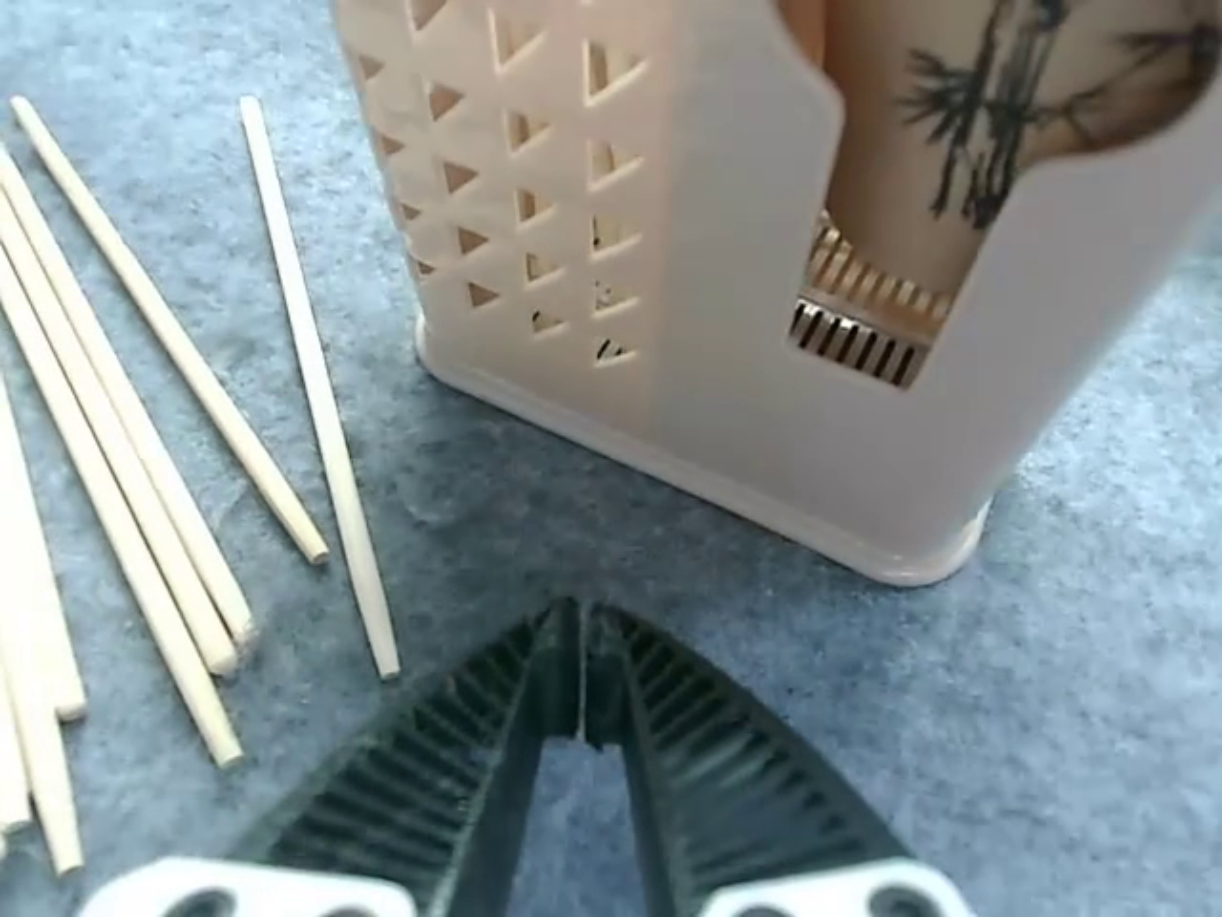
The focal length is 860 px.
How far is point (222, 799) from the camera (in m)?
0.156
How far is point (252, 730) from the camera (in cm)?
16.3
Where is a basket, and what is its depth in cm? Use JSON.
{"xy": [608, 167], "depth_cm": 13.6}
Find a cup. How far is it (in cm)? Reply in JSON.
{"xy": [965, 90], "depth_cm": 10.5}
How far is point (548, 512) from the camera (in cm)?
19.1
